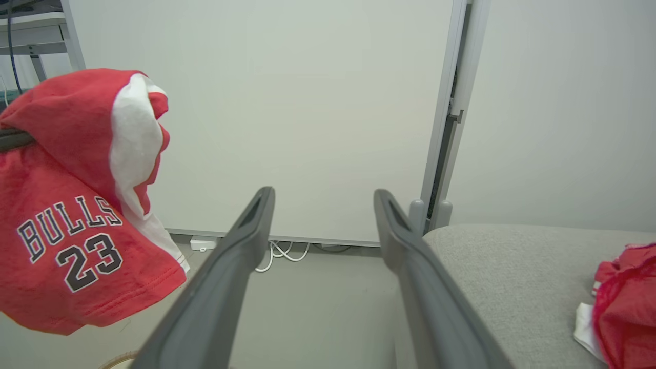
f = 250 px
depth at the surface at (217, 191) ... 79.7 centimetres.
depth at the surface at (437, 42) ... 57.2 centimetres.
depth at the surface at (200, 151) ... 74.5 centimetres.
depth at the surface at (487, 239) ... 39.2 centimetres.
depth at the surface at (496, 148) ... 65.6 centimetres.
depth at the surface at (508, 340) ... 24.1 centimetres.
the surface at (337, 144) camera distance ... 69.6 centimetres.
